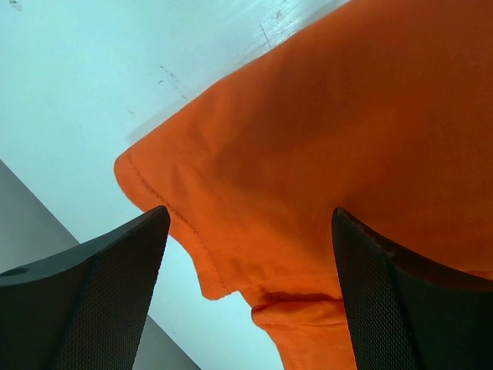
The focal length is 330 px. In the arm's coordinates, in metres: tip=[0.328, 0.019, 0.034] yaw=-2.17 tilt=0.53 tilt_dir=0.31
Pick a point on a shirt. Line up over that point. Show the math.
Shirt: at (328, 156)
Going straight down, the gripper lands at: (258, 199)
Offset right in the image ≈ 0.030 m
Offset up in the image ≈ 0.029 m
Image right, in the arm's axes = (cos(yaw), sin(yaw)) = (cos(-2.17), sin(-2.17)) = (-0.564, -0.826)
Image up, in the arm's axes = (-sin(yaw), cos(yaw)) = (0.826, -0.564)
Move = offset right × image right + offset up × image up = 0.030 × (-0.564, -0.826) + 0.029 × (0.826, -0.564) = (0.007, -0.041) m
Goal = tip + move = (0.328, 0.019) + (0.007, -0.041) = (0.335, -0.022) m
Distance to move = √(0.007² + (-0.041)²) = 0.042 m
Lined up already (within 0.02 m)? 0.042 ≥ 0.02, so no
